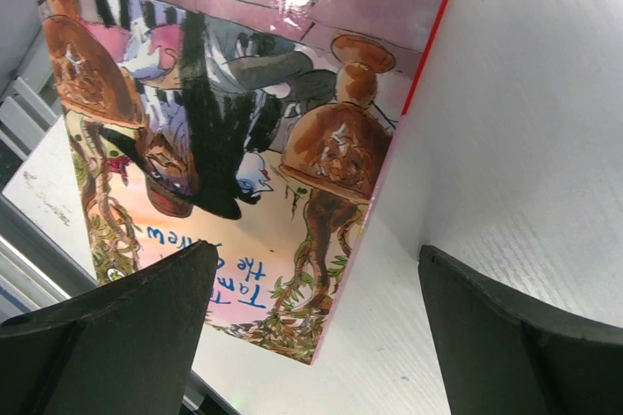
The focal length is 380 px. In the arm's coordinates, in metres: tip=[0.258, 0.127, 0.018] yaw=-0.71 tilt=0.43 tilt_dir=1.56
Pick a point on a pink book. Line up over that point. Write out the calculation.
Pink book: pixel (234, 91)
Spot straight below the gripper: (323, 238)
Gap right in the picture ≈ -0.030 m
Gap up in the picture ≈ 0.058 m
Picture right, in the arm's axes = (cos(yaw), sin(yaw)) = (cos(-0.71), sin(-0.71)) = (0.758, -0.652)
Picture up, in the arm's axes = (-sin(yaw), cos(yaw)) = (0.652, 0.758)
Move = gap right · picture right + gap up · picture up = -0.030 · (0.758, -0.652) + 0.058 · (0.652, 0.758) = (0.015, 0.064) m
Goal = tip + move = (0.258, 0.127) + (0.015, 0.064) = (0.273, 0.191) m
Distance to move = √(0.015² + 0.064²) = 0.066 m
Lined up to begin with (within 0.02 m)? 0.066 ≥ 0.02, so no
